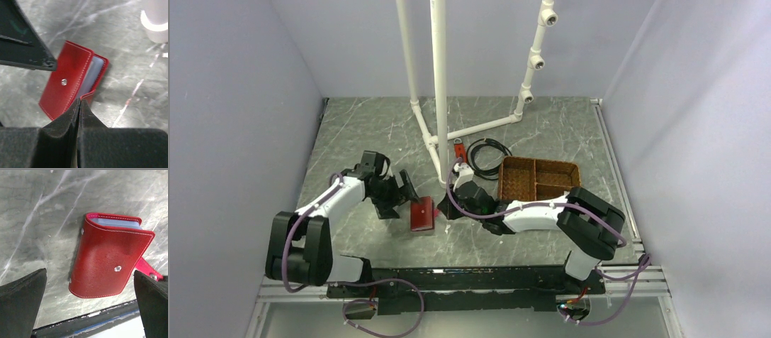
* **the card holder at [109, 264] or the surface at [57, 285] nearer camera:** the card holder at [109, 264]
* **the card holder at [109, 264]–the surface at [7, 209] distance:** 0.106 metres
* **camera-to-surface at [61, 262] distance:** 0.179 metres
